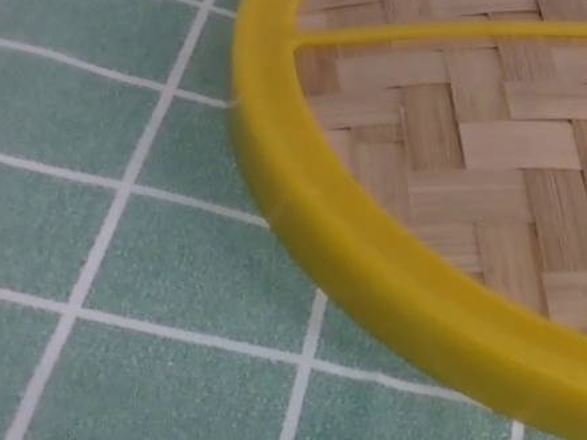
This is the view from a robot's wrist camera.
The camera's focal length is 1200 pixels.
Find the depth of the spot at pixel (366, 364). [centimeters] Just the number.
26.0
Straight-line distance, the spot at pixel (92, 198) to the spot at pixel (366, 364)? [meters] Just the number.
0.073
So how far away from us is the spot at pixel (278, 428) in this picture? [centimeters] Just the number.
24.4
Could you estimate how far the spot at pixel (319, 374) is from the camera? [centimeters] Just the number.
25.6
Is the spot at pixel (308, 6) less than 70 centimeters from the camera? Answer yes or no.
yes
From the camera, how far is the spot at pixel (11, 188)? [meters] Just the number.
0.282
